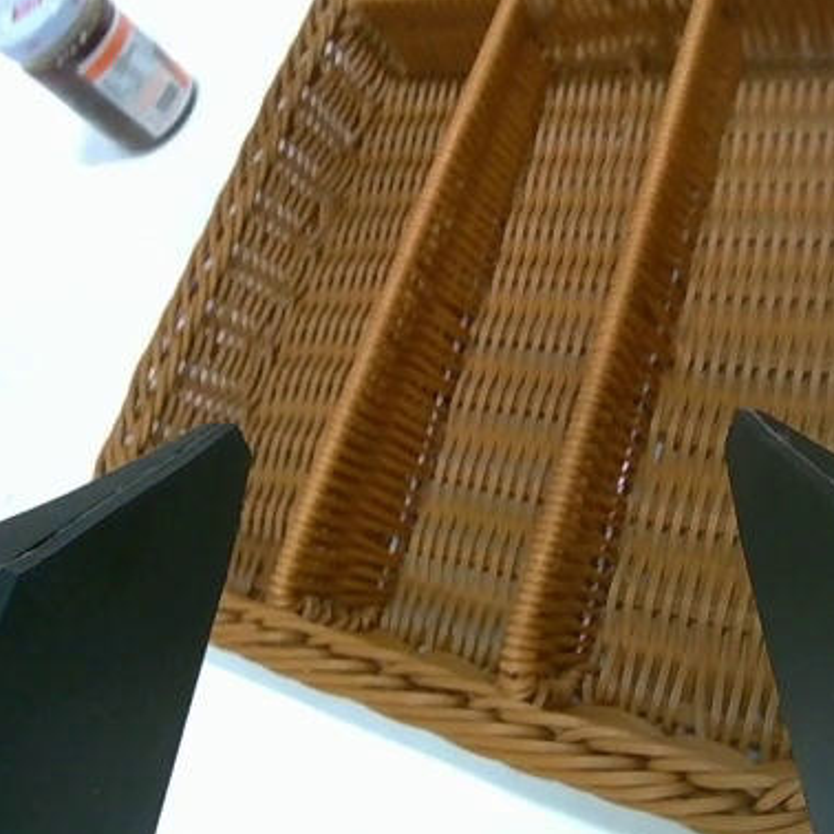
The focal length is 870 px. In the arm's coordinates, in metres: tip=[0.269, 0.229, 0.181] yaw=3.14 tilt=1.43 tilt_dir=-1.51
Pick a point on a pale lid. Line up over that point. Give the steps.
Pale lid: at (36, 9)
Going straight down, the gripper lands at: (696, 615)
Gap right in the picture ~ -0.282 m
Gap up in the picture ~ 0.311 m
Picture right, in the arm's axes = (cos(yaw), sin(yaw)) = (cos(3.14), sin(3.14)) = (-1.000, 0.002)
Picture up, in the arm's axes = (-sin(yaw), cos(yaw)) = (-0.002, -1.000)
Move = gap right * picture right + gap up * picture up = -0.282 * (-1.000, 0.002) + 0.311 * (-0.002, -1.000) = (0.281, -0.312) m
New position = tip + move = (0.269, 0.229) + (0.281, -0.312) = (0.550, -0.083) m
Distance to move = sqrt(0.281**2 + (-0.312)**2) = 0.420 m
Already lined up (within 0.02 m)? 0.420 >= 0.02, so no
